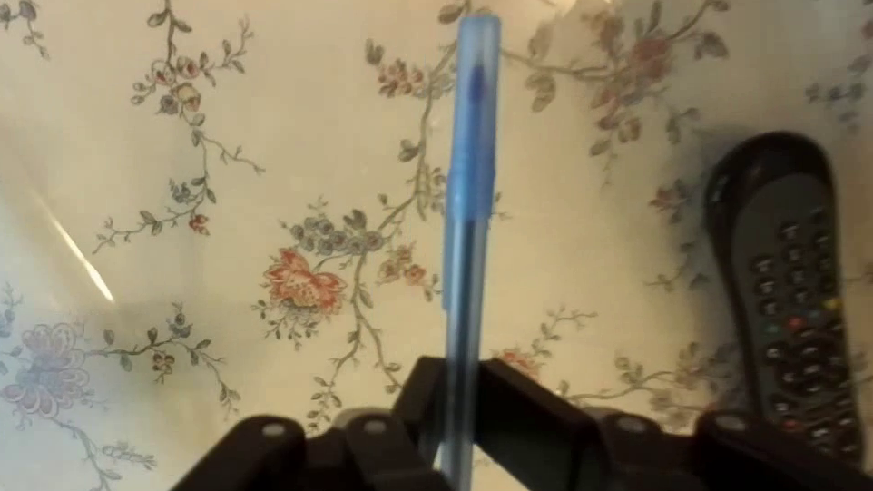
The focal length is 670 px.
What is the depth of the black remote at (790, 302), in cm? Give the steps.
Real span: about 4.7 cm
Edges: (731, 310), (840, 297)
Apparent span = sqrt((840 - 731)^2 + (310 - 297)^2) = 110 px
Distance from the camera = focal length * real span / apparent span = 670 * 4.7 / 110 = 28.6 cm
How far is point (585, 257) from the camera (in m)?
0.306
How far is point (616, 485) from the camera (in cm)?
10.2
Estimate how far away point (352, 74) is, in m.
0.271
